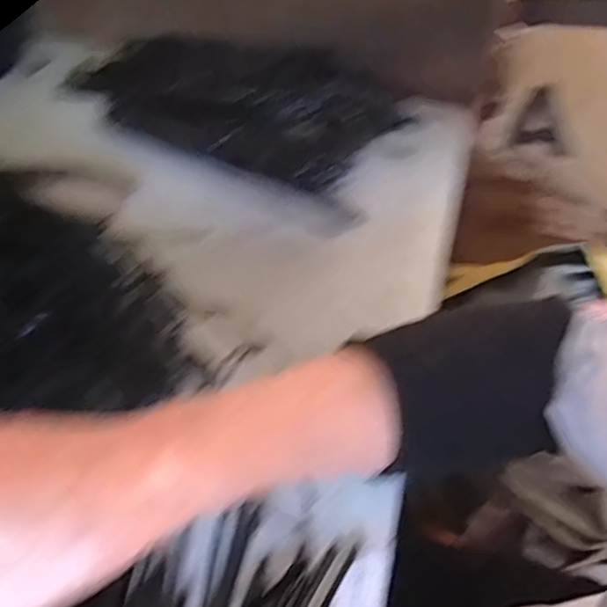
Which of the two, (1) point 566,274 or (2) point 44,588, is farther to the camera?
(1) point 566,274

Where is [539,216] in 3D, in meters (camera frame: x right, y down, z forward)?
(0.362, -0.133, 0.892)

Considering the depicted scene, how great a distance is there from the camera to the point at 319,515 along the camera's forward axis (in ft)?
0.930

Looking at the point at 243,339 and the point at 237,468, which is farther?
the point at 243,339

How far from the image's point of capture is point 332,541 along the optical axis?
0.914 ft

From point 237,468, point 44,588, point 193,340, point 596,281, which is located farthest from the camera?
point 596,281

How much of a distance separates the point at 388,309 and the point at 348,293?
0.086 feet

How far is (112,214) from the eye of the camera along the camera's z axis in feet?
1.295

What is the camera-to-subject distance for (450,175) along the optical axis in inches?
16.48

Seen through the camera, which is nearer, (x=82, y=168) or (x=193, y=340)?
(x=193, y=340)

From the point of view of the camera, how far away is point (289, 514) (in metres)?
0.284

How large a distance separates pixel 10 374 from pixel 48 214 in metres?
0.126

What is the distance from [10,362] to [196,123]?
0.223 meters

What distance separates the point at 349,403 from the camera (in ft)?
0.807

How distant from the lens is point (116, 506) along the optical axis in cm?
20.3

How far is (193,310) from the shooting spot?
0.357 metres

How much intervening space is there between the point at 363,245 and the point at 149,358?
155 millimetres

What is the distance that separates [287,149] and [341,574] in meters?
0.285

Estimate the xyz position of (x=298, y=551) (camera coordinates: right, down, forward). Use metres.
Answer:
(-0.002, 0.117, 0.276)

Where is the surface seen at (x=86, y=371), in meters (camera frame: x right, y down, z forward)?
(-0.116, 0.037, 0.311)

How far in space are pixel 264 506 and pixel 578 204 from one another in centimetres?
71.2

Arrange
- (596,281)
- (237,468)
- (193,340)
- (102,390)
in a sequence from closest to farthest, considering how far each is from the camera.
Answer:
(237,468), (102,390), (193,340), (596,281)

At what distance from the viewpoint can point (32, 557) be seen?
0.191 metres
